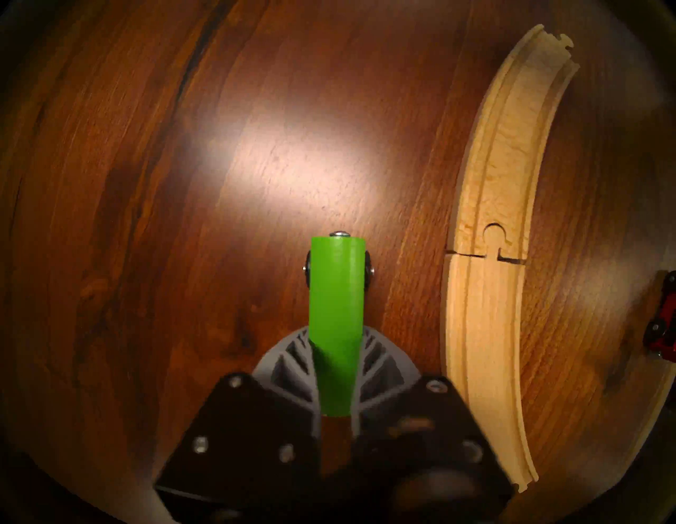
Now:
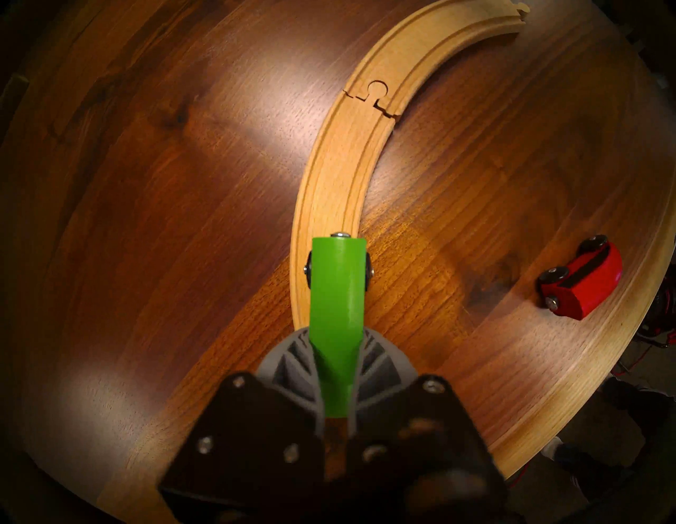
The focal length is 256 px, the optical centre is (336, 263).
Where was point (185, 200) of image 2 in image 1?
hidden
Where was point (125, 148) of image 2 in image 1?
[183, 391]
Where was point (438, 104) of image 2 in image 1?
[545, 214]
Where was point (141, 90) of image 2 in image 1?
[160, 312]
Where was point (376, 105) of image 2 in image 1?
[500, 256]
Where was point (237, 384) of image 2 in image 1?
on the gripper
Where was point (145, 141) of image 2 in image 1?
[209, 379]
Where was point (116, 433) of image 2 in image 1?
out of view
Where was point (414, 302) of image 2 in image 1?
[567, 416]
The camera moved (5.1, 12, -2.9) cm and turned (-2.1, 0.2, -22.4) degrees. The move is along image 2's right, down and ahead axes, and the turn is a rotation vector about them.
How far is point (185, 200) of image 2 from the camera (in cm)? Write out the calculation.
In image 1: hidden, so can't triangulate
Estimated depth ≈ 16.9 cm
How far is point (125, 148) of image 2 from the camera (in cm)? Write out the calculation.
In image 1: (183, 391)
Lens distortion: too large to triangulate
Estimated depth ≈ 17.0 cm
